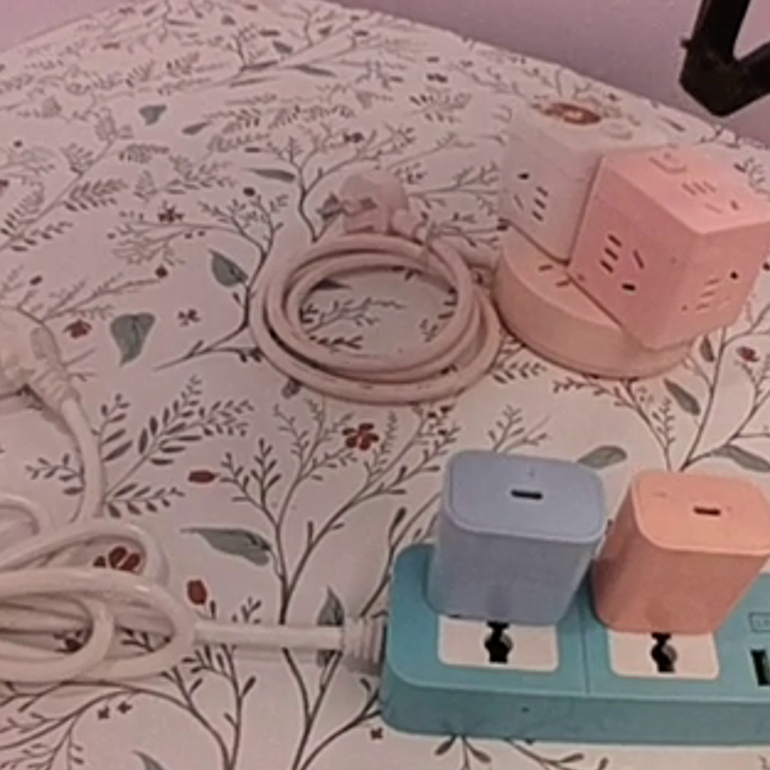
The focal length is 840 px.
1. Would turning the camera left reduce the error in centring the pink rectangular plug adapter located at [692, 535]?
no
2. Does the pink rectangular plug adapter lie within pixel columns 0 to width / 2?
no
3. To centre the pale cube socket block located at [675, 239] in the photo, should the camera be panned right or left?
right
